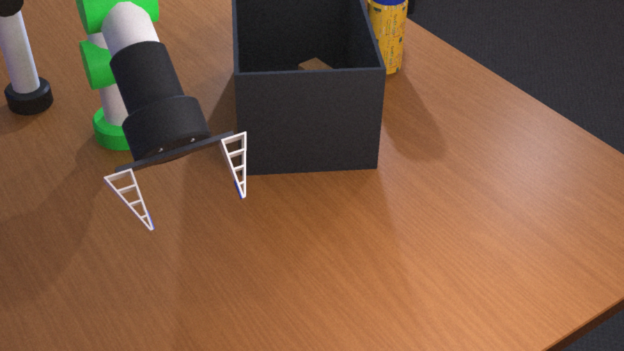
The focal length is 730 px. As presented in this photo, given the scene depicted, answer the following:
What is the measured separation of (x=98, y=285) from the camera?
893mm

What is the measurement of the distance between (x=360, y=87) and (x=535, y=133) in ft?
1.101

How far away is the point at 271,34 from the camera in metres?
1.245

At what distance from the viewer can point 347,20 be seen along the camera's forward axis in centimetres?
124.2

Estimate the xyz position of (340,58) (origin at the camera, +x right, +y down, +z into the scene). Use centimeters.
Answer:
(5.1, -20.5, 128.9)

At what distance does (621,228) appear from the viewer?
98.5cm

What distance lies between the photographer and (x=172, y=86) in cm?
75.5

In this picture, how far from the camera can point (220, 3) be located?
1.467 meters

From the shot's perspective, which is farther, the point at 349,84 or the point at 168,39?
the point at 168,39

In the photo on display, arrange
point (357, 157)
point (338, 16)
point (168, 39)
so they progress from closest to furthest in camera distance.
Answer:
point (357, 157) → point (338, 16) → point (168, 39)

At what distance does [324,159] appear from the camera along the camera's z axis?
1053mm

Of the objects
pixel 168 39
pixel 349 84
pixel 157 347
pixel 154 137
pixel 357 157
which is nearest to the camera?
pixel 154 137

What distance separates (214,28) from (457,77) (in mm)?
465

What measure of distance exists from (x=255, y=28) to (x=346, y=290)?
535 mm

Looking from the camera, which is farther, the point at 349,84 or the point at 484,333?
the point at 349,84

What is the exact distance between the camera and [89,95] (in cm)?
120.8

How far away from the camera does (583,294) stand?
0.894m

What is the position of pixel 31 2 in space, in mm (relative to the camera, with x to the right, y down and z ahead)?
(-558, -344, 1457)

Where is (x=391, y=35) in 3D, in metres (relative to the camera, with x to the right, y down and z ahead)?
(0.131, -0.231, 1.213)

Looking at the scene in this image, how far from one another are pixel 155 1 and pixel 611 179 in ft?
2.271

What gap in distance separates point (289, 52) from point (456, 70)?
29.5 centimetres

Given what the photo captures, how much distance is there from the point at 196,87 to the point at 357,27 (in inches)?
11.48

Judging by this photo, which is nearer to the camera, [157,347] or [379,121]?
[157,347]
